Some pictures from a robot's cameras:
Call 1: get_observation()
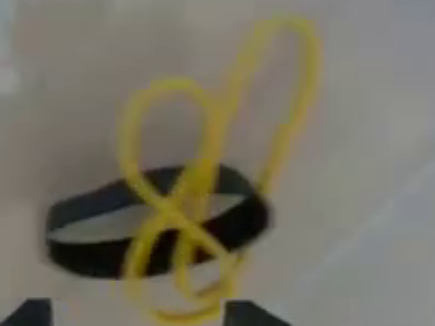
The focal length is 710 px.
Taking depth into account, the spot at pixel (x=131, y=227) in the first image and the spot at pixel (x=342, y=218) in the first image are 7 centimeters apart.
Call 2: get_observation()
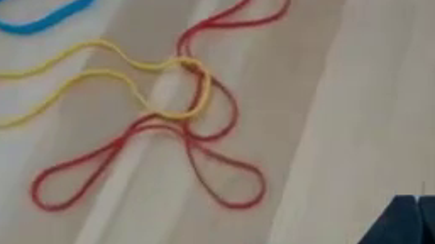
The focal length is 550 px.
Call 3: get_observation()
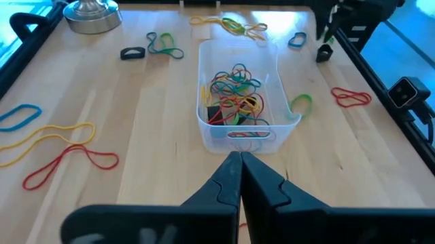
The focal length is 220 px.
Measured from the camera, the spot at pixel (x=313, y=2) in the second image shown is 36 centimeters away.
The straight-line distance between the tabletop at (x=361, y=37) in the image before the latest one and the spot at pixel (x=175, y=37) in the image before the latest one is 12 centimeters.
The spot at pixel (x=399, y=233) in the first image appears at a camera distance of 22 centimeters.
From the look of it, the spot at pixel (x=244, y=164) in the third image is 9 centimeters from the camera.
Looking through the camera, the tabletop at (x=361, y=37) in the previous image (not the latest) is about 34 centimeters away.
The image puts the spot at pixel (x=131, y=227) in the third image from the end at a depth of 18 centimeters.
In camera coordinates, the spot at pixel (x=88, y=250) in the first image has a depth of 17 centimeters.
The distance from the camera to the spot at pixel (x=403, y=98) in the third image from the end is 21 centimeters.
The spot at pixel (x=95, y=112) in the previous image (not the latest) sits 34 centimeters from the camera.
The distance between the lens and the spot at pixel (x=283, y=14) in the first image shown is 20 centimeters.
